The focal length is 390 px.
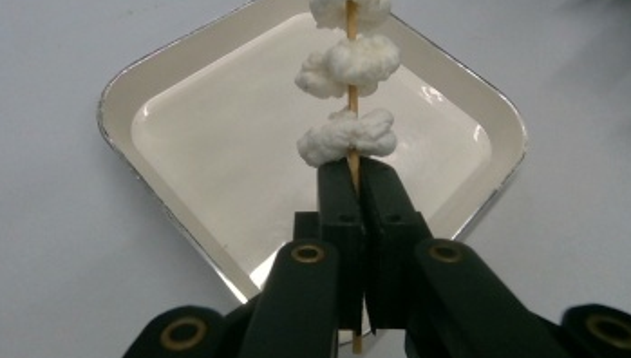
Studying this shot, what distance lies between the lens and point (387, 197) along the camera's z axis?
0.272 feet

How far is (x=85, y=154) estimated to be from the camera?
0.170 metres

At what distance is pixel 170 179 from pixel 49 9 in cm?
13.1

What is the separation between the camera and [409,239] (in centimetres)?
7.4

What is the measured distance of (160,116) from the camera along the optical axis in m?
0.181

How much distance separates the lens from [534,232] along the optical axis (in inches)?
6.90

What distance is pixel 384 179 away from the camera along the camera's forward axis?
0.294 ft

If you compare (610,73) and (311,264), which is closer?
(311,264)

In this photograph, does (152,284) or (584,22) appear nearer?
(152,284)

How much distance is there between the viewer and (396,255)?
2.91 inches

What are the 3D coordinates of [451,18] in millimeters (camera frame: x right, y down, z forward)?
(84, -99, 239)

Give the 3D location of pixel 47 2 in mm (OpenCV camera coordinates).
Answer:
(-147, -97, 210)

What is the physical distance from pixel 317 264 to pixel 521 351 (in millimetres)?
32

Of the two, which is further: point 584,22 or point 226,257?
point 584,22

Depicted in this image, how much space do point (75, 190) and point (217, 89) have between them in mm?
78

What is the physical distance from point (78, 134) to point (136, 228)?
0.183 feet

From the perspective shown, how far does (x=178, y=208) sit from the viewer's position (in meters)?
0.158
